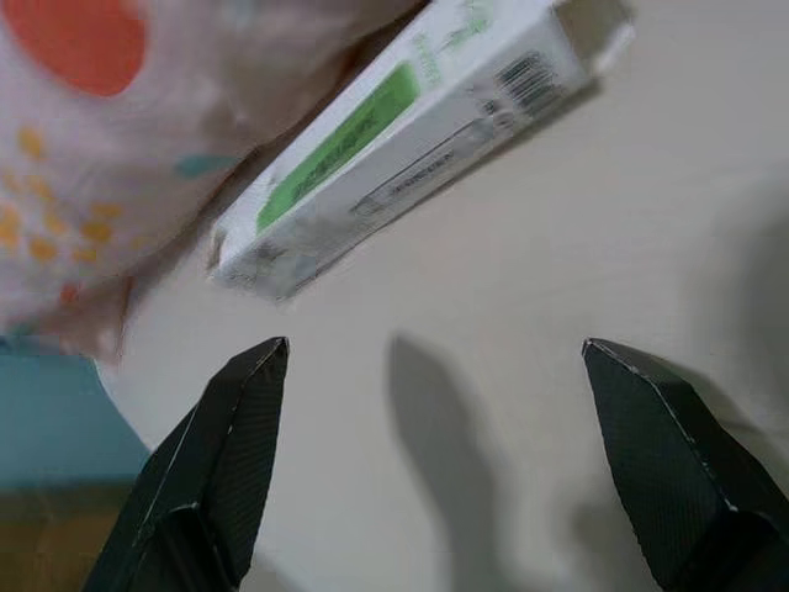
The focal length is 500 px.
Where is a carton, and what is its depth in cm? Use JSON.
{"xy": [406, 148], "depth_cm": 13.3}
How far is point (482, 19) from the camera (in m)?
0.11
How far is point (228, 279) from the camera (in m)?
0.18
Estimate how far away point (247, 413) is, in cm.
8.1
